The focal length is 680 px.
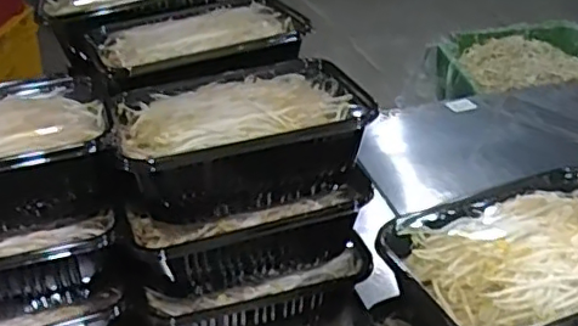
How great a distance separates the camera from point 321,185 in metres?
0.48

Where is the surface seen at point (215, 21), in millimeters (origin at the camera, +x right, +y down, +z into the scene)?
(-65, -125, 589)

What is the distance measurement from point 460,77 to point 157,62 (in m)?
1.29

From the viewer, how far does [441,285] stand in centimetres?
42.8

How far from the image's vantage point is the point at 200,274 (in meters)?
0.48

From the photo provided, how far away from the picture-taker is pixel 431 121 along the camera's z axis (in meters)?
1.09

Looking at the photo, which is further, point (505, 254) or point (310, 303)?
point (310, 303)

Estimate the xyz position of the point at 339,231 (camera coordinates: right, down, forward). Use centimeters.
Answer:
(3.7, 5.1, 51.4)

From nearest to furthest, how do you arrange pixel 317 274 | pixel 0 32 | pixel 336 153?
pixel 336 153
pixel 317 274
pixel 0 32

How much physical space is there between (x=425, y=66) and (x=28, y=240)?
158.6 centimetres

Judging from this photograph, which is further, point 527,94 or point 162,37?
point 527,94

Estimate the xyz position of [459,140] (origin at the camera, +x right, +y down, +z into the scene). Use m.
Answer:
(0.252, -0.034, 1.023)

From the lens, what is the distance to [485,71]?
171.4cm

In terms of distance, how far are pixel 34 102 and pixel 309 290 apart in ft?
0.81

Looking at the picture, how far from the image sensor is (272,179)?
46.0cm

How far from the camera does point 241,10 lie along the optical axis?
60.7cm

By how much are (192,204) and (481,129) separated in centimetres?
67.6

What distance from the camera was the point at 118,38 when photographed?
57.8cm

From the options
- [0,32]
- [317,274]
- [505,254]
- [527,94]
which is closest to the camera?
[505,254]

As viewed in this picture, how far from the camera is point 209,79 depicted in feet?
1.73

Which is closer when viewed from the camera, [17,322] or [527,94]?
[17,322]

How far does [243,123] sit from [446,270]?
0.524 ft

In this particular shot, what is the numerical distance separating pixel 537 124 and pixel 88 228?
765mm
